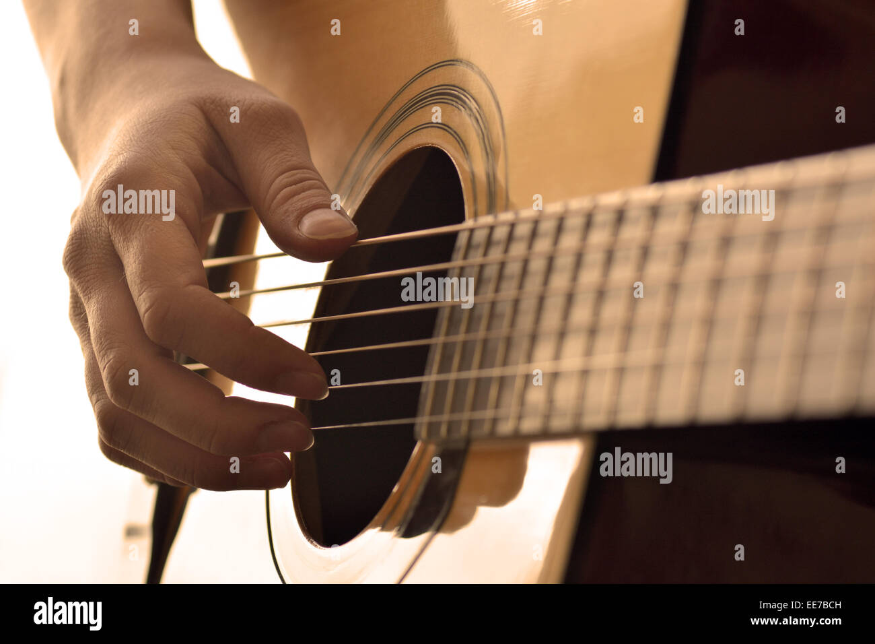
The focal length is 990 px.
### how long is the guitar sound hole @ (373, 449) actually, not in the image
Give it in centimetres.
about 9.9 centimetres

